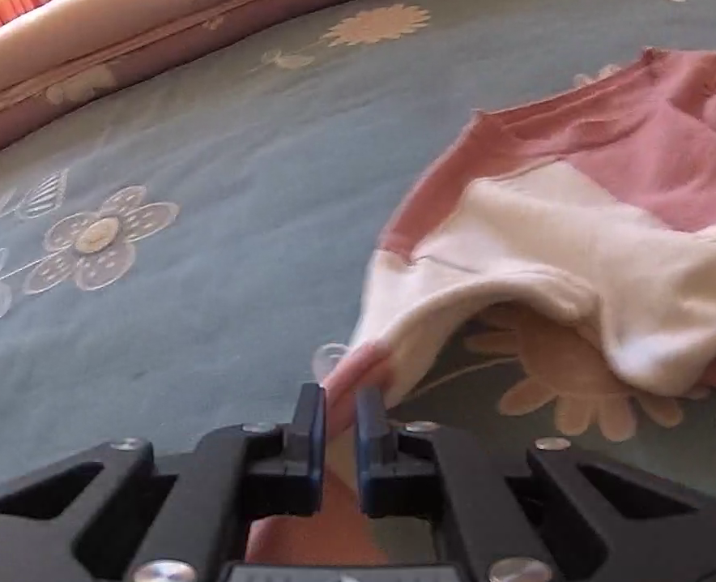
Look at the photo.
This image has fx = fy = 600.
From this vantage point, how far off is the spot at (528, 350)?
337mm.
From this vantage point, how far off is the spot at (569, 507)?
77mm.
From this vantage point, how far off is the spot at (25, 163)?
822mm.
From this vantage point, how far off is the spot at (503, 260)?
381mm.
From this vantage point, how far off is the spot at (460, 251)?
396mm.
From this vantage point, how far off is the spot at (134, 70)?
912mm.
